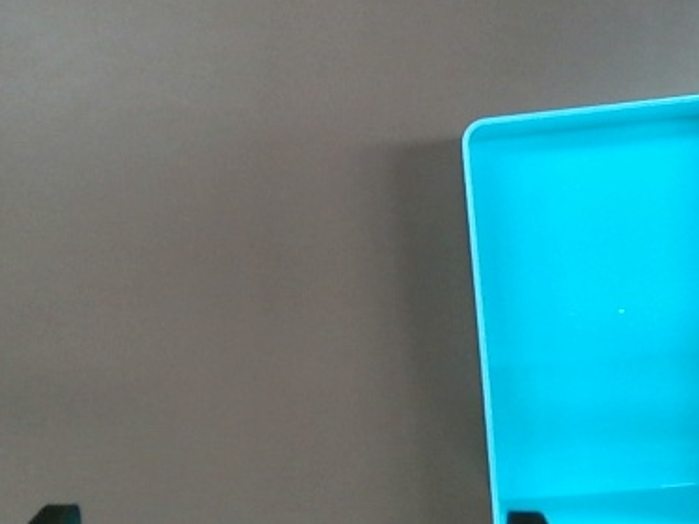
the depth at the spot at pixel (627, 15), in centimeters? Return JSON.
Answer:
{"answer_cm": 53.7}
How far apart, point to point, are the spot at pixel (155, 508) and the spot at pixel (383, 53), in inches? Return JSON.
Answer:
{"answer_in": 16.7}
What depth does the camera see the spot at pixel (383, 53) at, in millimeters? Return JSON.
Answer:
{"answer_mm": 550}
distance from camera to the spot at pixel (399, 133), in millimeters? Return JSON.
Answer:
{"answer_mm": 558}
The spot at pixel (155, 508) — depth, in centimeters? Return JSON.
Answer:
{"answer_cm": 61.8}
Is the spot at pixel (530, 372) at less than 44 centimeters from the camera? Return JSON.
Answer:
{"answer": false}
